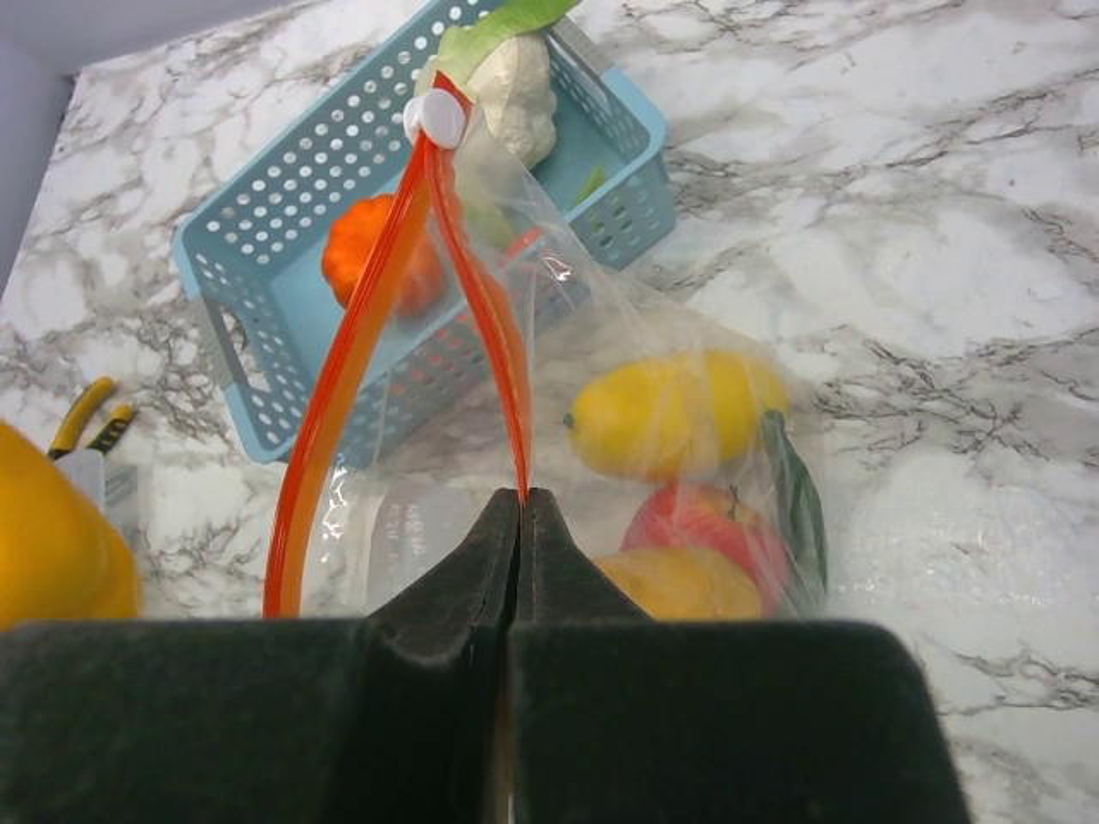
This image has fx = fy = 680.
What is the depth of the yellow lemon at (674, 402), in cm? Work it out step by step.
Real size ≈ 5.5 cm
Opposite edges: (664, 358), (690, 474)
Apparent size = √((690 - 664)² + (474 - 358)²) = 119 px
Distance = focal length · real size / apparent size = 680 · 5.5 / 119 = 31.4 cm
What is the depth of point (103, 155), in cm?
68.2
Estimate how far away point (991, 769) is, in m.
0.292
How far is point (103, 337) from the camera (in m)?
0.603
